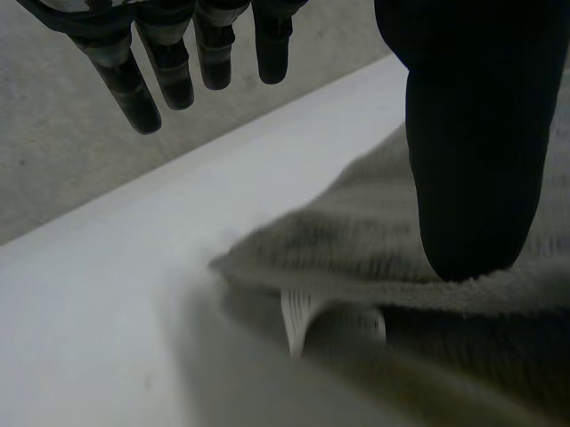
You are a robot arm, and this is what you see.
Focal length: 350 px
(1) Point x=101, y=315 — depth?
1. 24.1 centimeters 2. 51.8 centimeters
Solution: 1
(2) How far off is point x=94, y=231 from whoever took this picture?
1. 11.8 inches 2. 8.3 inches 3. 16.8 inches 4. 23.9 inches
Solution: 3
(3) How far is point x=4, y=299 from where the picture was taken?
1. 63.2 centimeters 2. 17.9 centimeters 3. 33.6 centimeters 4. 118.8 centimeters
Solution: 3
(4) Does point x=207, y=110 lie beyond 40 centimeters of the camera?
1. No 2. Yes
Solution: 2
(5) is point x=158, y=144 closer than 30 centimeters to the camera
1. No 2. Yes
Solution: 1
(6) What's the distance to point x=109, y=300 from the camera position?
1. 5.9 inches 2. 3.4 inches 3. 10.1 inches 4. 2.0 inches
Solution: 3
